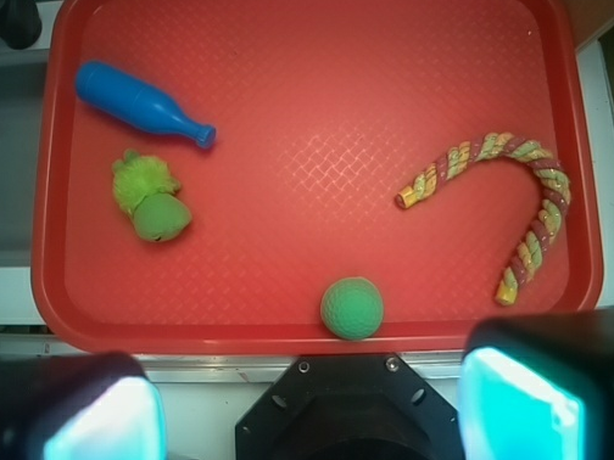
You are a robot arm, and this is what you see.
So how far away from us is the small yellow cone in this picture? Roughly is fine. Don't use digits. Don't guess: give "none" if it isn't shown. none
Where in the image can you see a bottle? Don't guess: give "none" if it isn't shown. (139, 105)
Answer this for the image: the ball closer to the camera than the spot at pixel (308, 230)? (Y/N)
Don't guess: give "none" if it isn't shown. Y
